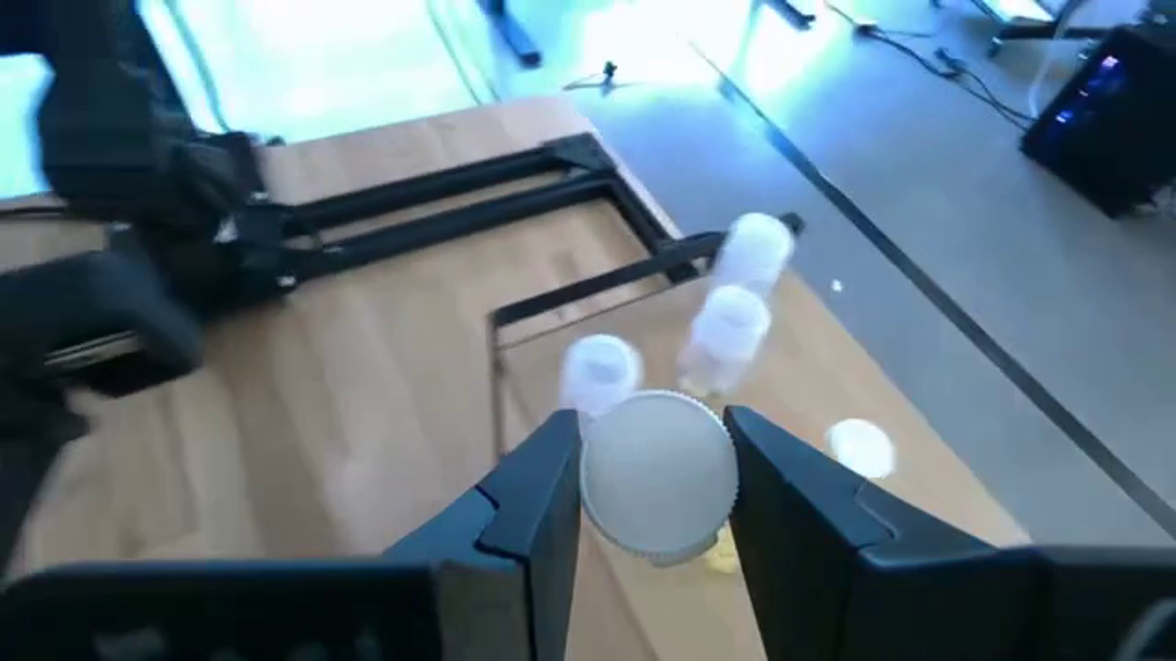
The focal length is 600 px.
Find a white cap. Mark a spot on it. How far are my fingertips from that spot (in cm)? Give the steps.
Where the fingertips would meet: pixel (658, 431), depth ≈ 10.9 cm
White cap: pixel (658, 474), depth ≈ 9.4 cm
Ahead = object depth − fingertip depth = 9.4 − 10.9 = -1.5 cm
Right of the fingertips ≈ -0.1 cm
Down from the fingertips ≈ 0.4 cm
Distance = √(ahead² + right² + down²) = √((-1.5)² + (-0.1)² + 0.4²) = 1.6 cm
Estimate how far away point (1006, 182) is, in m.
2.229
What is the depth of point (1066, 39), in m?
2.807
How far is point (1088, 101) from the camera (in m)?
2.174
